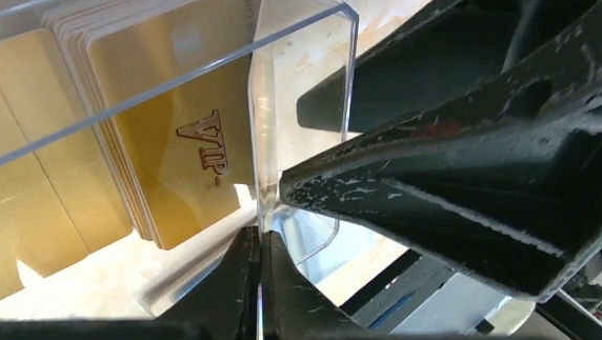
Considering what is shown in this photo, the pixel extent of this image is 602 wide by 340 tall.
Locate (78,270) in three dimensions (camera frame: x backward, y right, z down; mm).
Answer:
(-183, -94, 42)

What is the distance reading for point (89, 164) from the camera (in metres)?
0.14

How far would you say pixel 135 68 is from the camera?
0.12 metres

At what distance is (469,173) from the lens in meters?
0.12

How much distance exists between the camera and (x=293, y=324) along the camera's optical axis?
0.242 feet

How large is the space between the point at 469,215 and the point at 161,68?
9.0cm

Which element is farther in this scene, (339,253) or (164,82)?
(339,253)

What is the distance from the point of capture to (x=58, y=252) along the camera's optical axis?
6.15 inches

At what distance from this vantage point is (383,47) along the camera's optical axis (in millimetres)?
144

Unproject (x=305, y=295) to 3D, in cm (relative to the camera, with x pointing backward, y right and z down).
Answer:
(-9.0, 0.1, 2.5)

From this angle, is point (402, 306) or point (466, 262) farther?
point (402, 306)

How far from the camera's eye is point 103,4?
12.2cm

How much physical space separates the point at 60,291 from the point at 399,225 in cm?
14.3

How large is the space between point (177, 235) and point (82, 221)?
0.111ft

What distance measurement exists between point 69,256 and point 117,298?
0.06 meters

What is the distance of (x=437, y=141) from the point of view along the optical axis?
10.7 cm

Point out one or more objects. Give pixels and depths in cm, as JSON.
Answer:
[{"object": "credit cards", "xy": [189, 126], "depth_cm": 13.8}]

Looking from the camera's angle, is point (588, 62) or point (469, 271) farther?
point (469, 271)
